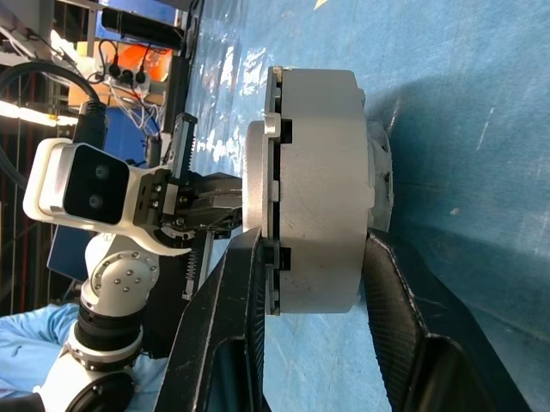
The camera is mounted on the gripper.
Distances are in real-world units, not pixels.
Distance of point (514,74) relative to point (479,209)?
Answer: 4.0 cm.
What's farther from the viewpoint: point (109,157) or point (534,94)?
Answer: Point (109,157).
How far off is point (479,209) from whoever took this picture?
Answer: 10.2 cm.
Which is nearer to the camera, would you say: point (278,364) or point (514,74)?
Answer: Point (514,74).
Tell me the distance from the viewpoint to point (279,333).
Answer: 21.7 cm.
